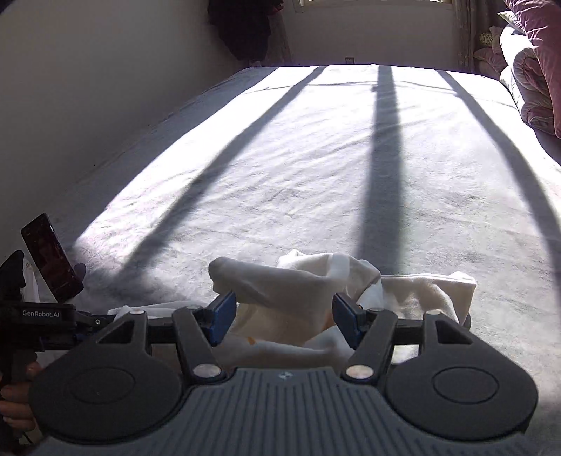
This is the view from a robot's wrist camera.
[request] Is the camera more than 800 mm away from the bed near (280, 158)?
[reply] no
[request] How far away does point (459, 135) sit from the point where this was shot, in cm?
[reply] About 46.4 cm.
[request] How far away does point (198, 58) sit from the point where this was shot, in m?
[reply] Approximately 1.743 m.
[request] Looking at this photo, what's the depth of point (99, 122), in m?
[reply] 1.254 m.
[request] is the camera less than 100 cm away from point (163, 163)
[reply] yes
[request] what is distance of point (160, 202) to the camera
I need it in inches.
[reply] Point (160, 202) sits about 19.6 in away.
